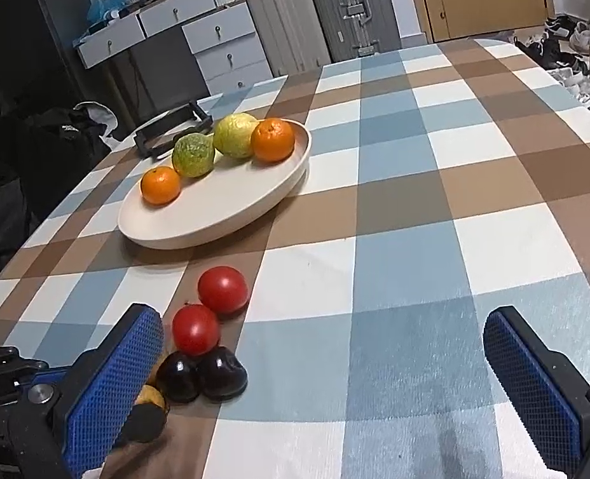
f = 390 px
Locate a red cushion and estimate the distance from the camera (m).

No red cushion in view, so I can't say.

